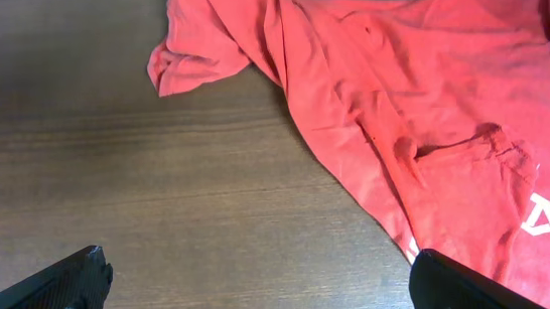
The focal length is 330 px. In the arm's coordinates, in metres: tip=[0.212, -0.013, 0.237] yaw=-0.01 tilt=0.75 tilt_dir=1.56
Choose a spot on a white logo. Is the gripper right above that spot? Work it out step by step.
White logo: pixel (541, 212)
Where the gripper would land: (260, 257)
Gap right in the image ≈ 0.275 m
Gap up in the image ≈ 0.043 m
Image right, in the arm's axes = (cos(yaw), sin(yaw)) = (cos(-0.01), sin(-0.01)) = (1.000, -0.010)
Image up, in the arm's axes = (-sin(yaw), cos(yaw)) = (0.010, 1.000)
Move = gap right * image right + gap up * image up = 0.275 * (1.000, -0.010) + 0.043 * (0.010, 1.000) = (0.275, 0.040) m
Goal = tip + move = (0.212, -0.013) + (0.275, 0.040) = (0.487, 0.027) m
Length of the move = sqrt(0.275^2 + 0.040^2) = 0.278 m
Lined up (within 0.02 m)? 0.278 >= 0.02, so no
